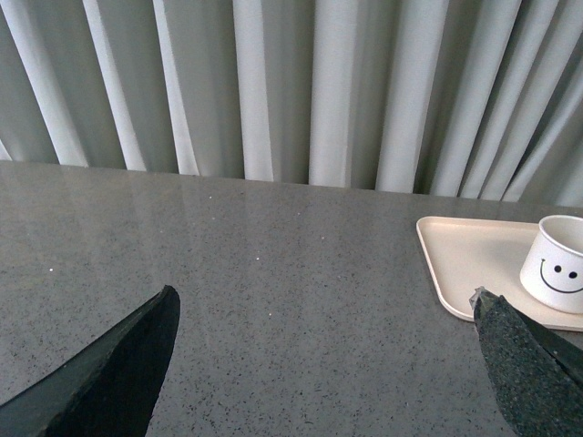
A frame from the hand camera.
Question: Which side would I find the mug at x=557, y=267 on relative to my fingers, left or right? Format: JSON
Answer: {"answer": "right"}

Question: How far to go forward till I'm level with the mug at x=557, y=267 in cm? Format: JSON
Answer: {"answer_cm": 24.7}

